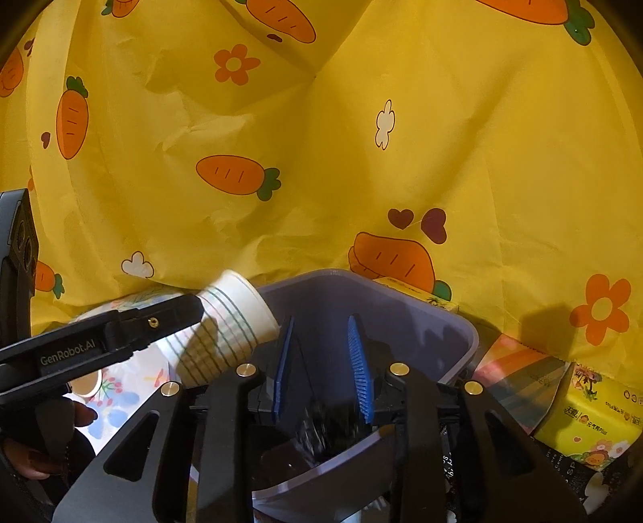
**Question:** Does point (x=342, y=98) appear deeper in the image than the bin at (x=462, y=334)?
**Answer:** yes

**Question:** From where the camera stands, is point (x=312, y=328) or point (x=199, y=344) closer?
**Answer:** point (x=199, y=344)

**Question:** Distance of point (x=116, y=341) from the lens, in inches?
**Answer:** 2.6 in

